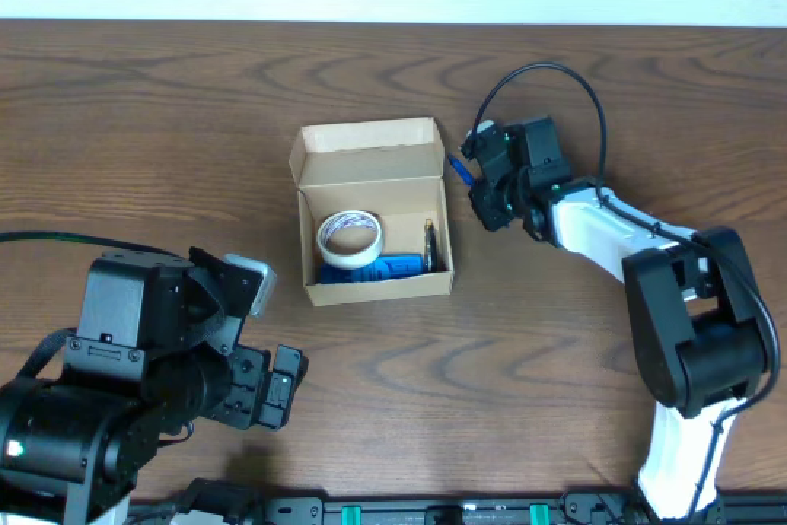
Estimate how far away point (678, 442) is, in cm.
58.7
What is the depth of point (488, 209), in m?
0.88
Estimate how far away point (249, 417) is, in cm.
52.1
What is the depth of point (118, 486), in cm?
38.3
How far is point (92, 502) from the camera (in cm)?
35.6
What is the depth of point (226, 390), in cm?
51.8
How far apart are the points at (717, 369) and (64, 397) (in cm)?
44.9
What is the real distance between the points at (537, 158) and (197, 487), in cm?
51.2
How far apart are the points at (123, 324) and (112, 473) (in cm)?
8.8
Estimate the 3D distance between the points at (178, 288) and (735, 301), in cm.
41.1
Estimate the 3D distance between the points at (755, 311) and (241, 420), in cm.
41.2
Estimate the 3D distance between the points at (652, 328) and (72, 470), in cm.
40.3
